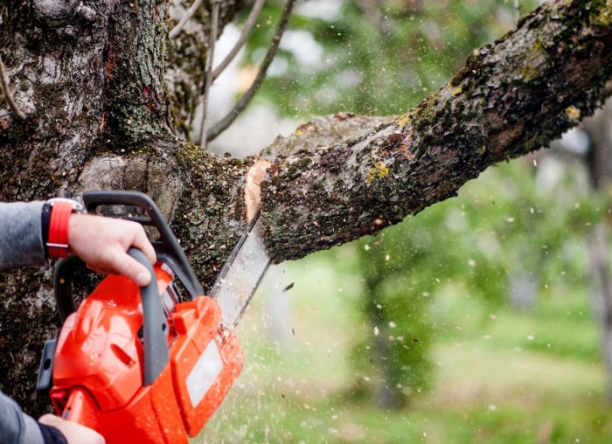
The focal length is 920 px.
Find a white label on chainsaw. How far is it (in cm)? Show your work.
Position in the image: (204, 373)
Opposite edges: (191, 405), (216, 344)
Apparent size = √((216 − 191)² + (405 − 344)²) = 66 px
True size ≈ 7.1 cm
Distance = focal length × true size / apparent size = 920 × 7.1 / 66 = 99.0 cm
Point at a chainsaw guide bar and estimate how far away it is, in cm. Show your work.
Position in the image: (241, 274)
Opposite edges: (224, 323), (260, 212)
Apparent size = √((260 − 224)² + (323 − 212)²) = 117 px
True size ≈ 14.7 cm
Distance = focal length × true size / apparent size = 920 × 14.7 / 117 = 115.6 cm
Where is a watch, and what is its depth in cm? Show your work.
Position in the image: (59, 225)
Opposite edges: (53, 257), (62, 197)
Apparent size = √((62 − 53)² + (257 − 197)²) = 61 px
True size ≈ 6.0 cm
Distance = focal length × true size / apparent size = 920 × 6.0 / 61 = 90.5 cm
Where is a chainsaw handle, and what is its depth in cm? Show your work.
Position in the image: (152, 324)
Opposite edges: (138, 249), (156, 378)
Apparent size = √((156 − 138)² + (378 − 249)²) = 130 px
True size ≈ 13.2 cm
Distance = focal length × true size / apparent size = 920 × 13.2 / 130 = 93.4 cm
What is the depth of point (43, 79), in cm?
107.8
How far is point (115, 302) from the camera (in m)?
0.95
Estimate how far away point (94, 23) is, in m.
1.09
